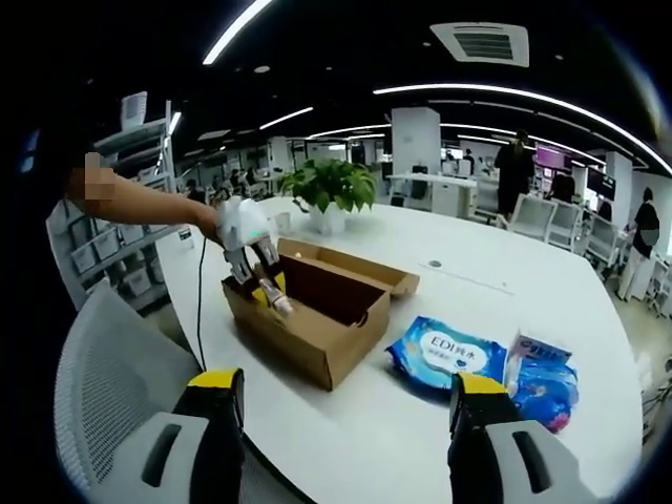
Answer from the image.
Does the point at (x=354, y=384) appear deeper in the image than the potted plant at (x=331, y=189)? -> no
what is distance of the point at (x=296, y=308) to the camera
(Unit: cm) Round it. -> roughly 46cm
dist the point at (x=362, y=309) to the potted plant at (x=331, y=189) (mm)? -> roughly 517mm
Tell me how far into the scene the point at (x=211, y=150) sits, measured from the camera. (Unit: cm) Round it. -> roughly 472cm
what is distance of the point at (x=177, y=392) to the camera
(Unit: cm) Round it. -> roughly 21cm
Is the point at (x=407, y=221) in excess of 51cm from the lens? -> yes
